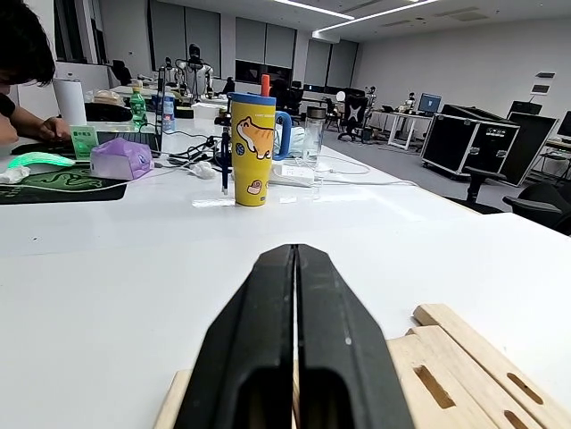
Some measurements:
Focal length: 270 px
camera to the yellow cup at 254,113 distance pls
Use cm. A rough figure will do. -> The camera is 48 cm from the yellow cup at 254,113.
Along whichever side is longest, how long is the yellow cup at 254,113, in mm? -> Approximately 202 mm.
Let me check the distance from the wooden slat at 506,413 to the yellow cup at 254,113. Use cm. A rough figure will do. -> 50 cm
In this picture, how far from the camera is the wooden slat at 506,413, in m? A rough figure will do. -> It's 0.21 m away.
